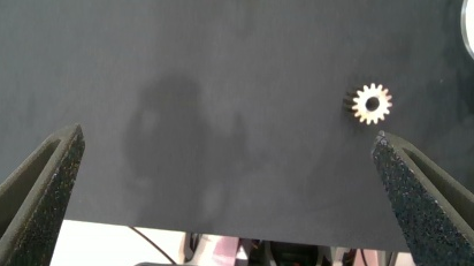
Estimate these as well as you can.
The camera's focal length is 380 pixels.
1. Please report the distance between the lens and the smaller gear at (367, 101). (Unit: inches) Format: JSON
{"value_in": 15.6}
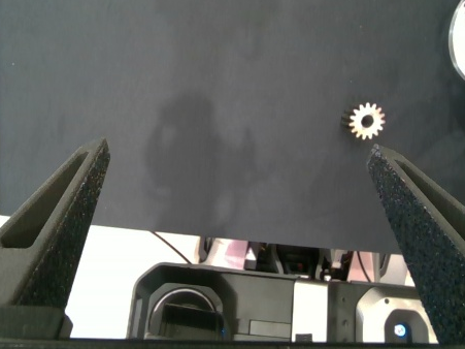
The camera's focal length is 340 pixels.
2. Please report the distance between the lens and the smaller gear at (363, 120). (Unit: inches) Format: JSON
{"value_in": 15.6}
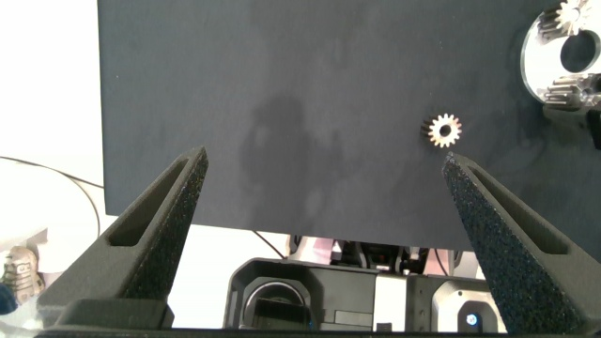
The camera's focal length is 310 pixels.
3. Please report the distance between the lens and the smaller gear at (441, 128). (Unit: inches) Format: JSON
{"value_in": 15.4}
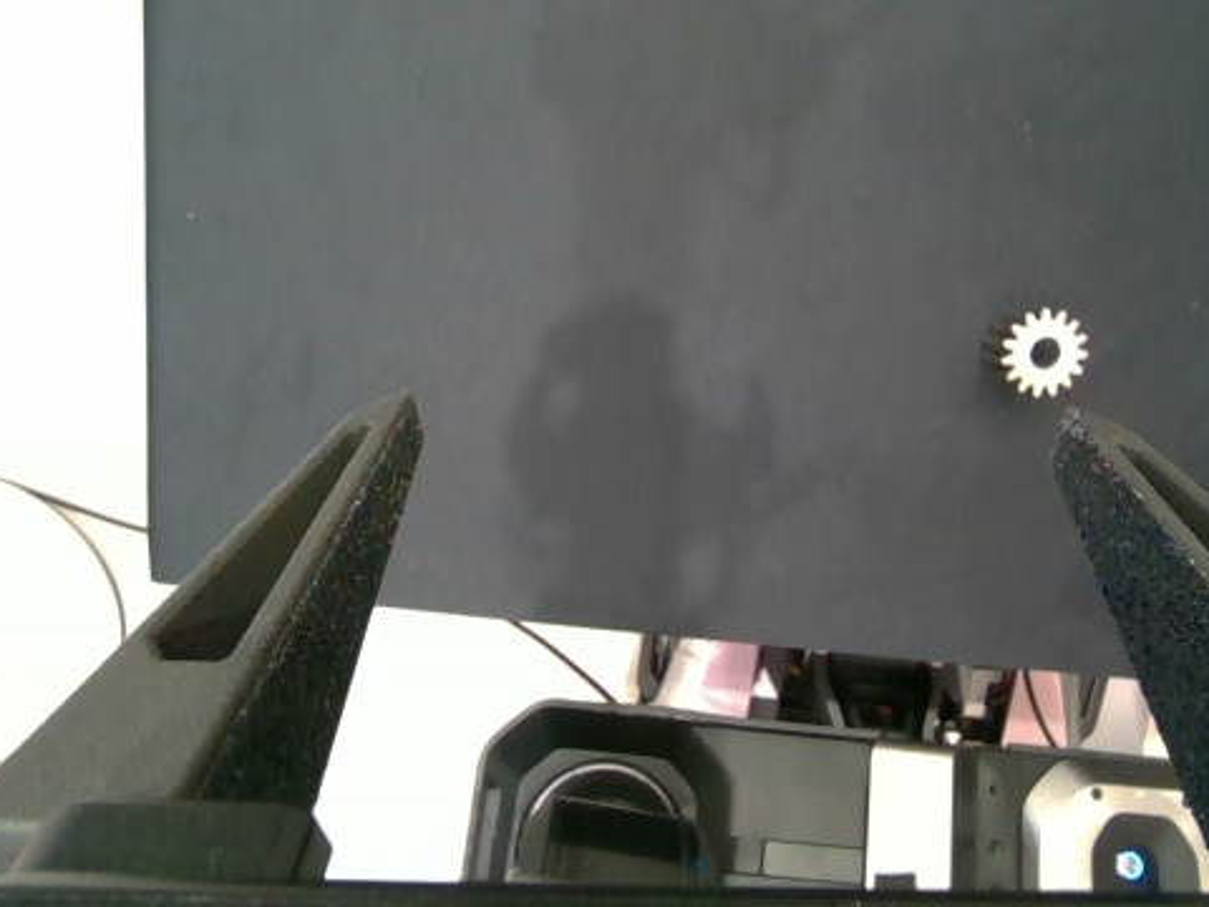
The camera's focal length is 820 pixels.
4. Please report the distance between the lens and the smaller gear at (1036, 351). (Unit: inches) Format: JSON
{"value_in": 15.7}
